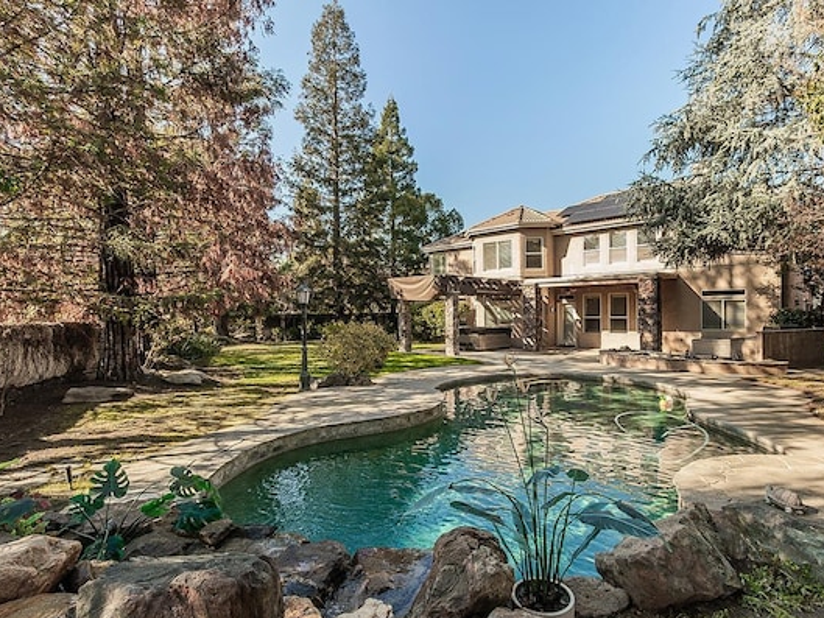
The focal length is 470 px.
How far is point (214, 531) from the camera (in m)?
3.96
